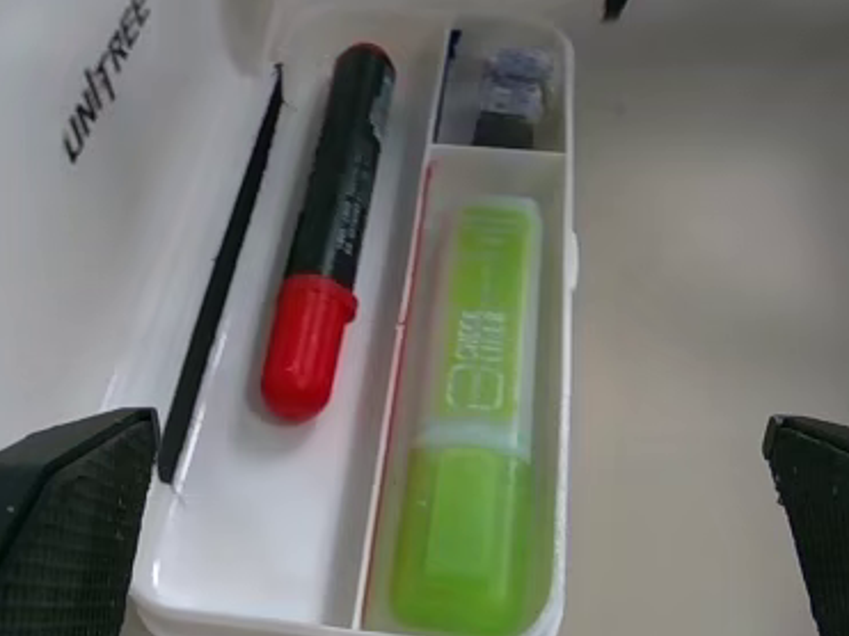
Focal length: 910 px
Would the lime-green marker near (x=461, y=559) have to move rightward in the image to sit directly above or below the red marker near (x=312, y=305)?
no
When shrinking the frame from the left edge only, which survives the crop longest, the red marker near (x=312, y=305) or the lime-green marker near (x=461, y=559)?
the lime-green marker
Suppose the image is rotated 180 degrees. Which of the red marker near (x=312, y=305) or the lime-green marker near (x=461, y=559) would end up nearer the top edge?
the lime-green marker
